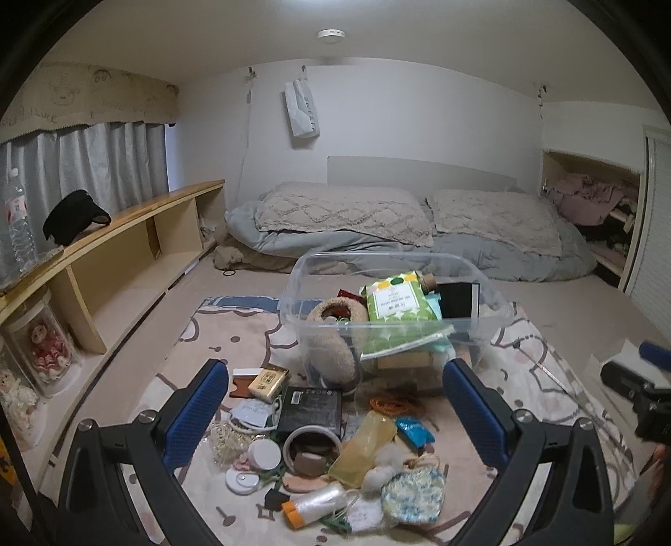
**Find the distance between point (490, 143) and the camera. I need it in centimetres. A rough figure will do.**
111 cm

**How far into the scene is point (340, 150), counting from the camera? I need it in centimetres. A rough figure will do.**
118 cm

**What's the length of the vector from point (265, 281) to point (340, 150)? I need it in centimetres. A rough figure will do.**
79 cm

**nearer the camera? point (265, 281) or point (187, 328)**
point (187, 328)

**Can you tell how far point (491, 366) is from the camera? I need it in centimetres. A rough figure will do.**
49 cm

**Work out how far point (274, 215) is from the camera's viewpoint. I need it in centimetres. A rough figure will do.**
93 cm

